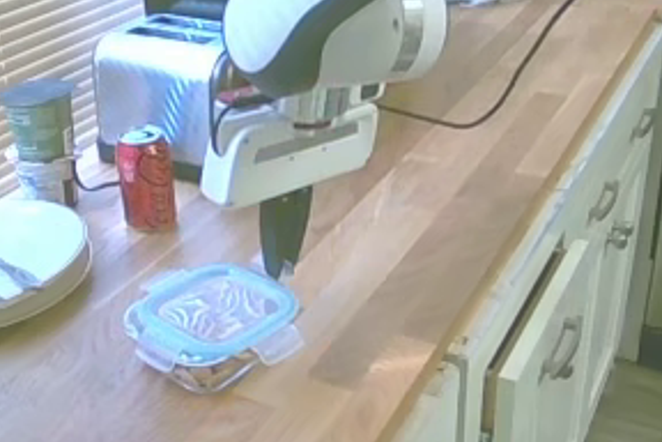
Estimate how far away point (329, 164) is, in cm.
85.0
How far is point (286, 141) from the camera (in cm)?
79.6
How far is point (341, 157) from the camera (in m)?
0.859
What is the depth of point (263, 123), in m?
0.767
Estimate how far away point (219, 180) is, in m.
0.764
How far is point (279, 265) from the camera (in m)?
0.866
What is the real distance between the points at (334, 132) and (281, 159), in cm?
7.2
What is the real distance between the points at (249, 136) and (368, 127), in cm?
16.1
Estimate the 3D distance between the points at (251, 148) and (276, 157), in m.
0.037
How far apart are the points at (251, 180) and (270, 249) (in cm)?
11.1
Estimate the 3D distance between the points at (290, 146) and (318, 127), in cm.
3.0
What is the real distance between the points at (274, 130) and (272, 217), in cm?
10.3
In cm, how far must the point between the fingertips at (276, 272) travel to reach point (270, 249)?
3.1
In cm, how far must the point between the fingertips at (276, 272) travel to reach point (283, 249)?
3.6
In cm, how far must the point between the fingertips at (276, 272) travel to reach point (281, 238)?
5.0
